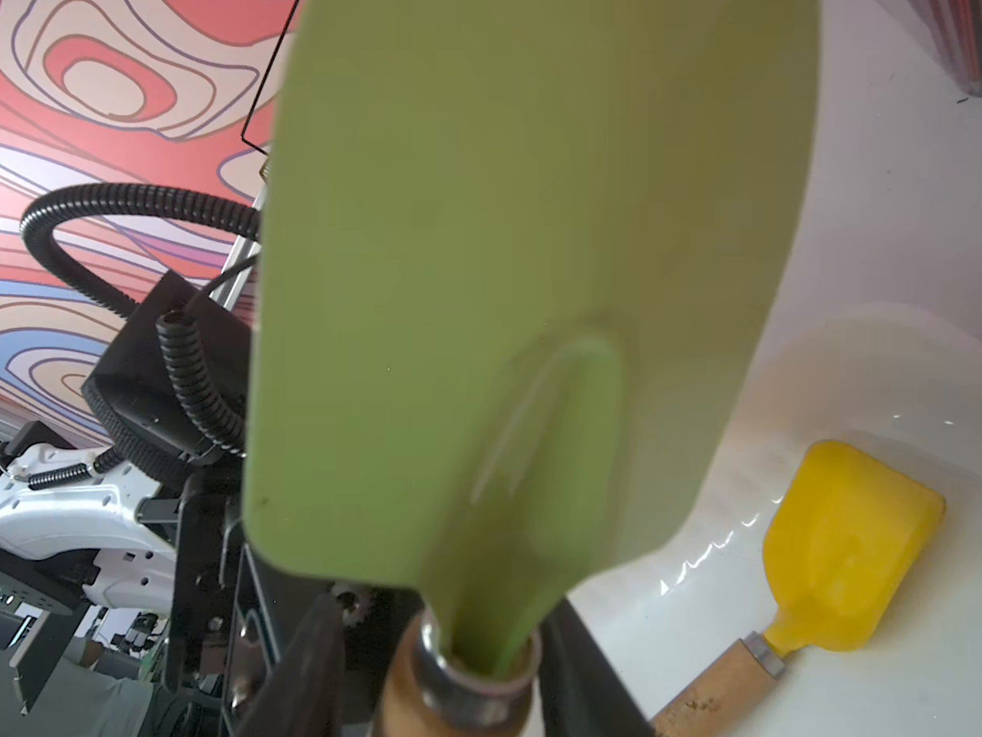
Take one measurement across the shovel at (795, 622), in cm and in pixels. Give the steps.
Actual size ≈ 14.3 cm
Edges: (737, 724), (886, 465)
Apparent size = √((886 − 737)² + (724 − 465)²) = 299 px
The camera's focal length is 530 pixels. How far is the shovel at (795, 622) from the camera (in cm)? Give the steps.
Distance = focal length × actual size ÷ apparent size = 530 × 14.3 ÷ 299 = 25.3 cm
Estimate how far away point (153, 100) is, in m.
0.57
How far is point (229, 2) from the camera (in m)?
0.54
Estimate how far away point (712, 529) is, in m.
0.34
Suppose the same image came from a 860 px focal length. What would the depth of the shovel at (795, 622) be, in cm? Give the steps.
Distance = focal length × actual size ÷ apparent size = 860 × 14.3 ÷ 299 = 41.1 cm
